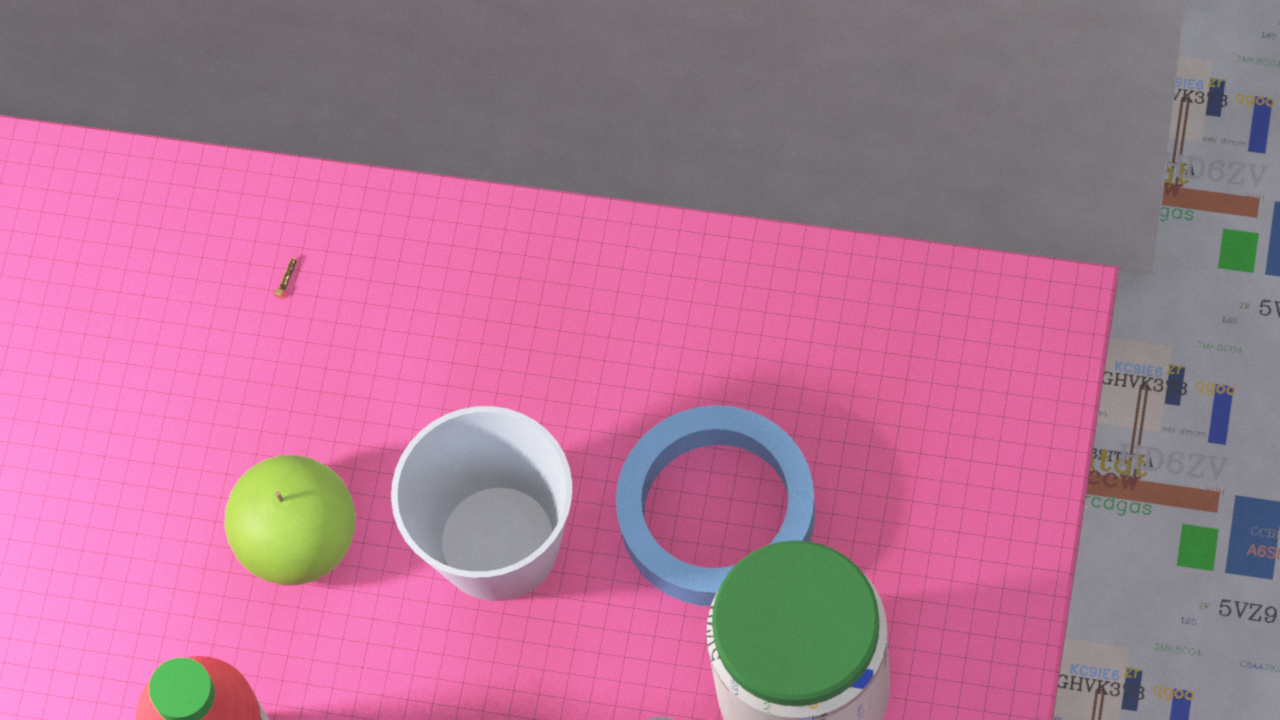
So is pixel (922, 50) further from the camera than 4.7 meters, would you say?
Nope
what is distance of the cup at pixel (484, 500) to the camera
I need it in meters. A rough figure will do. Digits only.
2.1
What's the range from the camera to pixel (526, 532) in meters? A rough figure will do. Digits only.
2.1
